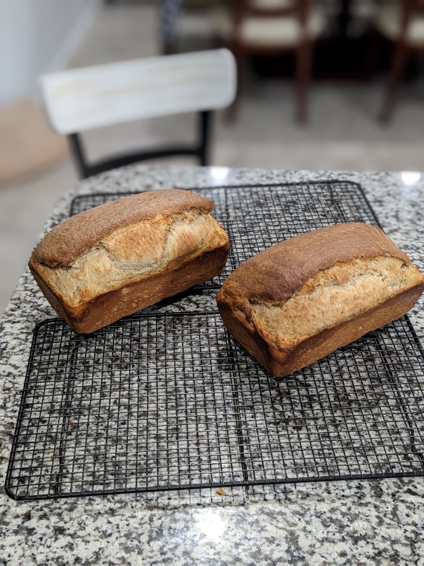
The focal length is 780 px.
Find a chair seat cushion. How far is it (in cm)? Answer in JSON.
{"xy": [269, 29], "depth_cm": 303.7}
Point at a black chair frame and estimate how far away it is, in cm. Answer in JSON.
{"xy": [143, 155], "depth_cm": 203.0}
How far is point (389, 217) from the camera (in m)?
1.74
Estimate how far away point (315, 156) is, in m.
3.13
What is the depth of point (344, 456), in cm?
131.0
